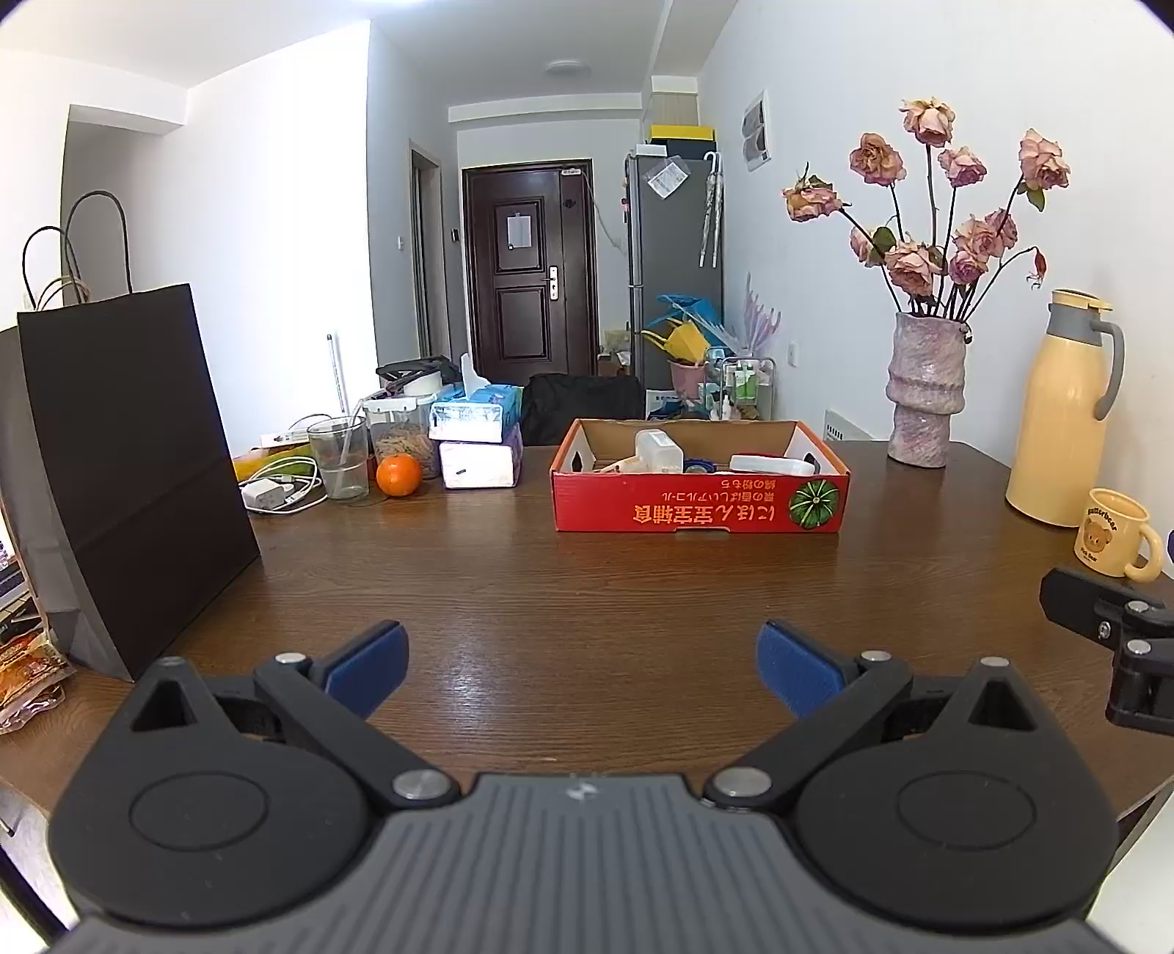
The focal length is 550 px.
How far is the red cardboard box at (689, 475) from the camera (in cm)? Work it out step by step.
Actual size ≈ 32.6 cm
Endpoints: (549, 475), (851, 477)
Apparent size = √((851 − 549)² + (477 − 475)²) = 302 px
Depth = focal length × actual size ÷ apparent size = 550 × 32.6 ÷ 302 = 59.4 cm
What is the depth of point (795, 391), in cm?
204.7
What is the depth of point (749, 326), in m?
2.604
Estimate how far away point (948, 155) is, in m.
0.472
